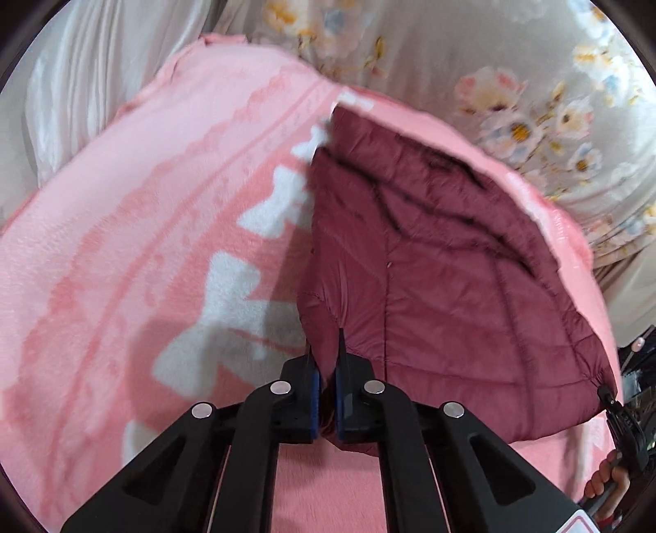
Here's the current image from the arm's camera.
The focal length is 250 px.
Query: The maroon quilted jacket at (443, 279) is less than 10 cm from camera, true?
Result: No.
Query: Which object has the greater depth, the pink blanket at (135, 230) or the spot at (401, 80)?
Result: It's the spot at (401, 80).
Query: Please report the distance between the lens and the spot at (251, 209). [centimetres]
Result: I'd say 24.2 cm.
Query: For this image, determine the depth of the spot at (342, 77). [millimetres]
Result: About 551 mm.
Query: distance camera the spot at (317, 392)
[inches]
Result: 3.1 in.
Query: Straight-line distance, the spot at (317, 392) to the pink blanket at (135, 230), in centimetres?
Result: approx 22.4 cm
